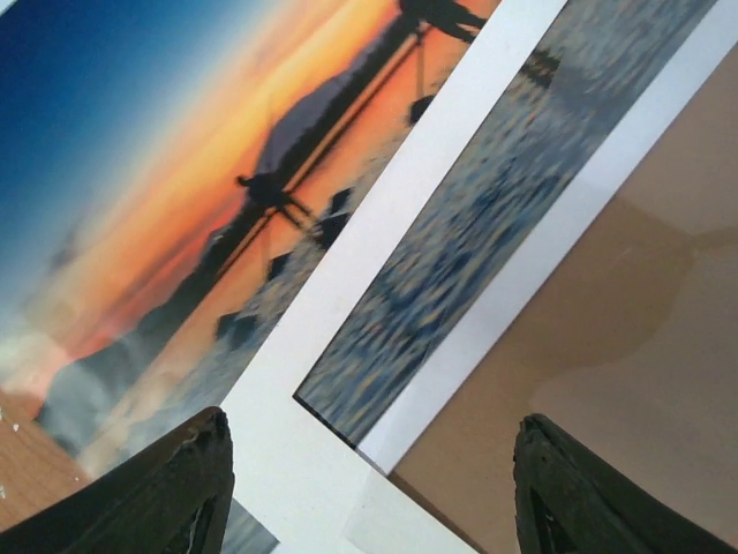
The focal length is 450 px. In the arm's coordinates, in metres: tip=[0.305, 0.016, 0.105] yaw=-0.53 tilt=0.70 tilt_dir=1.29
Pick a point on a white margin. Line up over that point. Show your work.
White margin: pixel (713, 37)
Where the gripper would land: (424, 397)
Offset right in the picture ≈ 0.121 m
Offset up in the picture ≈ 0.140 m
Picture right, in the arm's axes = (cos(yaw), sin(yaw)) = (cos(-0.53), sin(-0.53)) = (0.863, -0.506)
Picture up, in the arm's axes = (-sin(yaw), cos(yaw)) = (0.506, 0.863)
Move = offset right × picture right + offset up × picture up = 0.121 × (0.863, -0.506) + 0.140 × (0.506, 0.863) = (0.175, 0.060) m
Goal = tip + move = (0.305, 0.016) + (0.175, 0.060) = (0.480, 0.076) m
Length of the move = √(0.175² + 0.060²) = 0.185 m
Lined up already (within 0.02 m)? 0.185 ≥ 0.02, so no
